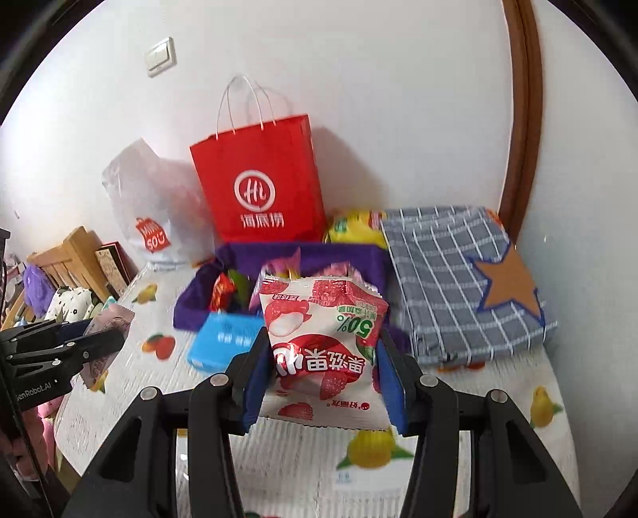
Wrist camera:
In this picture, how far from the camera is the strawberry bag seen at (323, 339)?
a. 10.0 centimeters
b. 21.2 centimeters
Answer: a
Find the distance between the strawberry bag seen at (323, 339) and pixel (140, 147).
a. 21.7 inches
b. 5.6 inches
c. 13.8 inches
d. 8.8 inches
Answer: a
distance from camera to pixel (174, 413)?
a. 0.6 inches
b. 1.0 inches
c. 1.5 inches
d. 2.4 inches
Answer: d
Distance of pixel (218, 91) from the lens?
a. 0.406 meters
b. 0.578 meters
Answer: a
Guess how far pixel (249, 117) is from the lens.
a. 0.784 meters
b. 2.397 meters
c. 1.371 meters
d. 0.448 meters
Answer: d
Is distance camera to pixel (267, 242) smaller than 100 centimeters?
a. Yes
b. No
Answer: a
